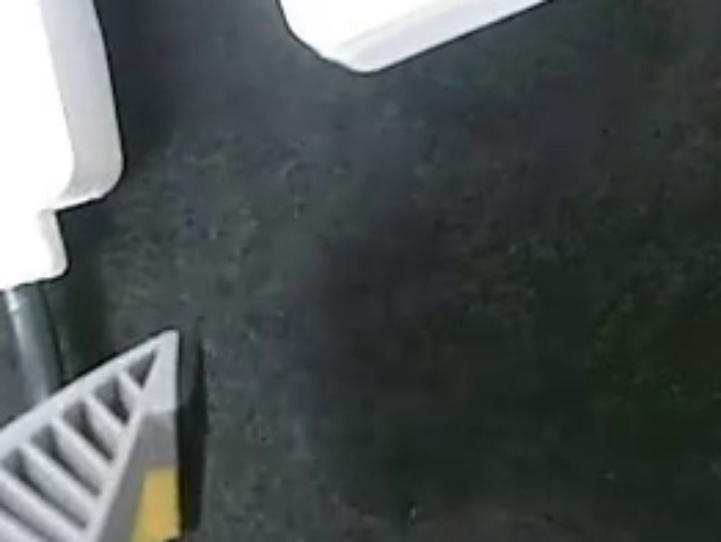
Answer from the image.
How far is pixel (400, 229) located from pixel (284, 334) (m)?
0.018
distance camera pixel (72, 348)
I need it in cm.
14.5
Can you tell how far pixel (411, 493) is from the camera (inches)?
5.5
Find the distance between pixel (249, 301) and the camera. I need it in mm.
142
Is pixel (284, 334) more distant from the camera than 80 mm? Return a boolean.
true
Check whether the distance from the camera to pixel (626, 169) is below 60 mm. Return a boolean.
false
